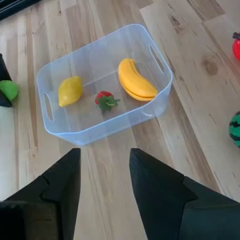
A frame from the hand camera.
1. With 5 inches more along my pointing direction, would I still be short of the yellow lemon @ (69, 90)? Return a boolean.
true
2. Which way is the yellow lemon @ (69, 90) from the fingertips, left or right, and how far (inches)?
2 inches left
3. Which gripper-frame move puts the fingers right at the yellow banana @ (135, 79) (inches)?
2 inches right, 0 inches up and 10 inches forward
